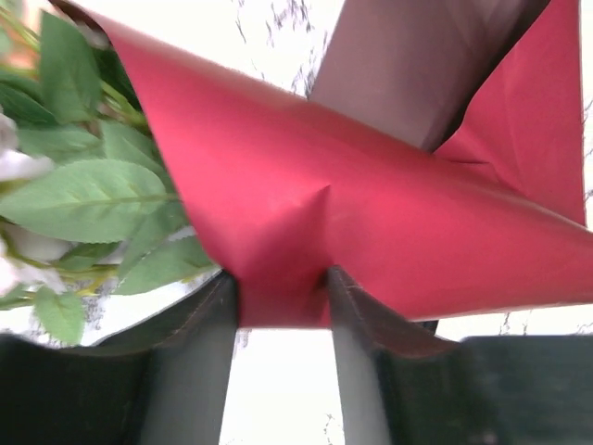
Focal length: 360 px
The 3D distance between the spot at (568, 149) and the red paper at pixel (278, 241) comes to 257mm.
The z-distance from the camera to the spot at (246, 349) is 233mm.
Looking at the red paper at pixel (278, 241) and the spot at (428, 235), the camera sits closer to the red paper at pixel (278, 241).
